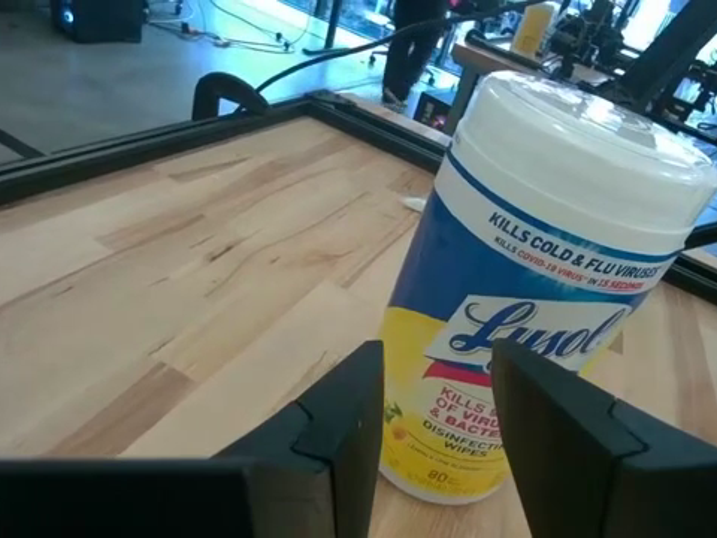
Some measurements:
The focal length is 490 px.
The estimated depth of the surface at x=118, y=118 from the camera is 96.1 in.
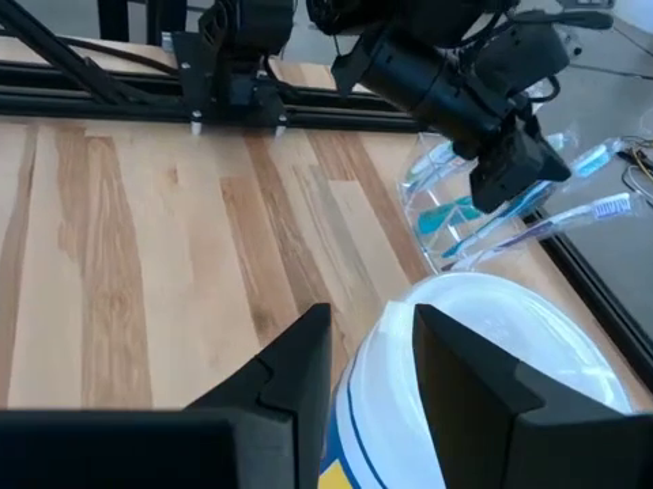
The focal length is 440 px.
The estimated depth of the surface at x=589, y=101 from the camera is 137.0 in.
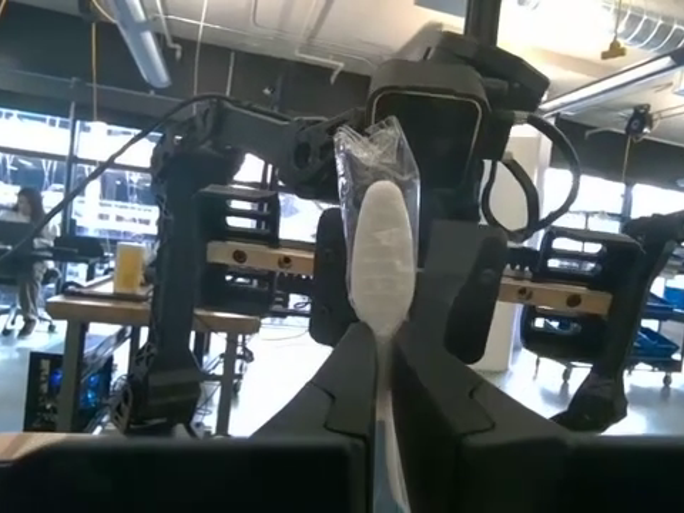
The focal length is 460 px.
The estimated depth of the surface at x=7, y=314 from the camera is 145.3 in.
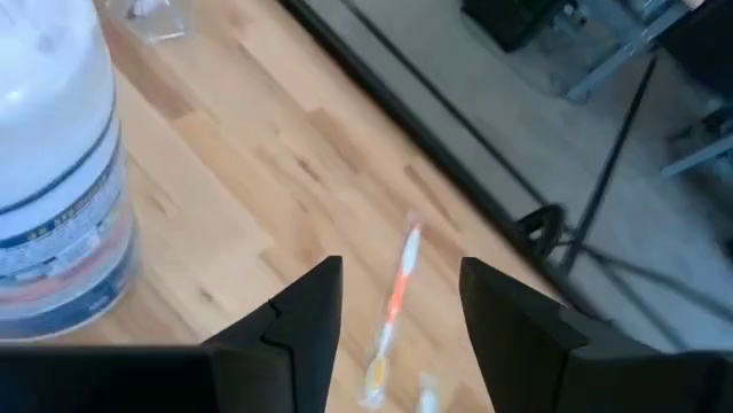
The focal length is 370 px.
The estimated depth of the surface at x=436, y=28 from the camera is 94.2 in.
